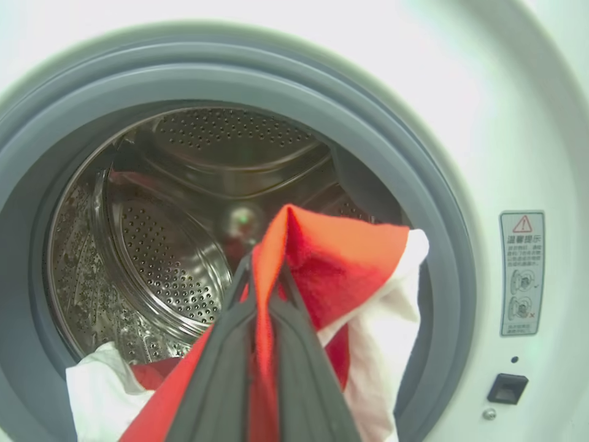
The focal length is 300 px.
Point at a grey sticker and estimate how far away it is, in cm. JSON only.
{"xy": [521, 272], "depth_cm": 15.5}
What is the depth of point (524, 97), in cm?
12.9
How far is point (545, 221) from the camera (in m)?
0.15
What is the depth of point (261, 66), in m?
0.14
